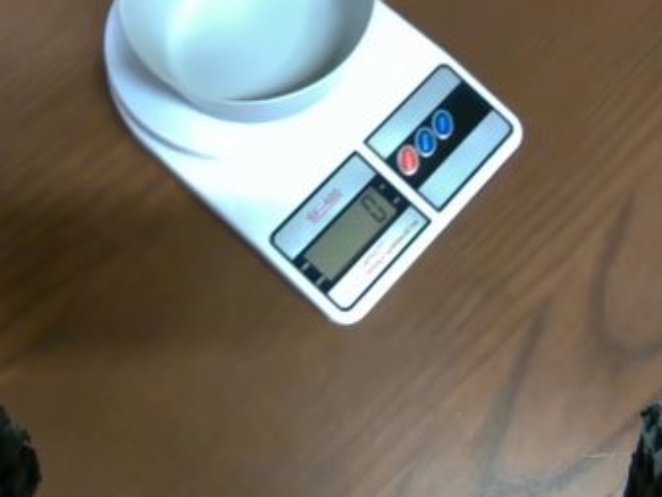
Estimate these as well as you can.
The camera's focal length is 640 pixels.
From the camera, how far is the point at x=339, y=314 (meters)?
Answer: Approx. 0.325 m.
I want to know how far the point at x=359, y=62 is from the camera. [meters]
Answer: Approx. 0.353 m.
Say how far the point at x=0, y=182 is from the point at x=339, y=314. [meters]
Answer: Approx. 0.204 m.
how far away is the point at x=304, y=277 from the camera in this shot
[meters]
Answer: Approx. 0.326 m.
how far is it the point at x=359, y=62 to the point at x=661, y=36
[meters]
Answer: Approx. 0.194 m.
What's the additional depth of the point at x=661, y=36 compared with the point at x=172, y=18 (meters)?
Answer: Approx. 0.058 m.
How far are the point at x=154, y=109 and the point at x=172, y=18 from each other (meters)?
Answer: Approx. 0.049 m.
